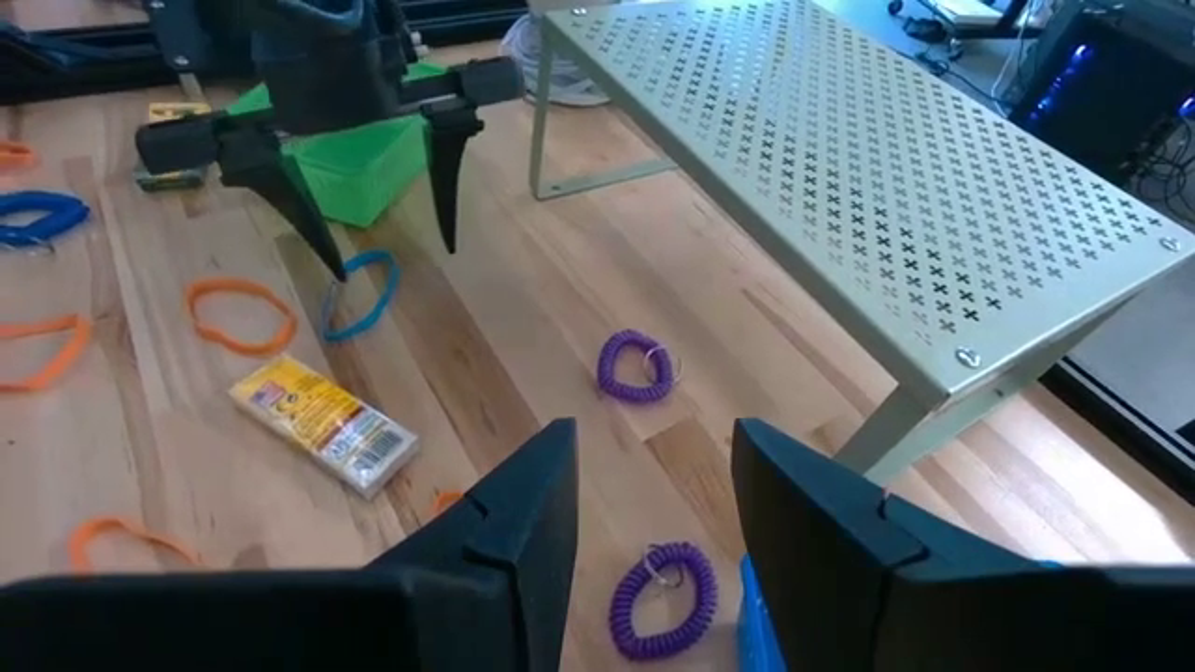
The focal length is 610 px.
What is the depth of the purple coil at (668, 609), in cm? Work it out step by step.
True span ≈ 4.2 cm
Opposite edges: (630, 571), (697, 638)
Apparent span = √((697 − 630)² + (638 − 571)²) = 95 px
Distance from the camera = focal length × true span / apparent span = 610 × 4.2 / 95 = 27.0 cm
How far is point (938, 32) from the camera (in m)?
3.08
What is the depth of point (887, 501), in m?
0.07
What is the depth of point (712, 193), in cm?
28.8
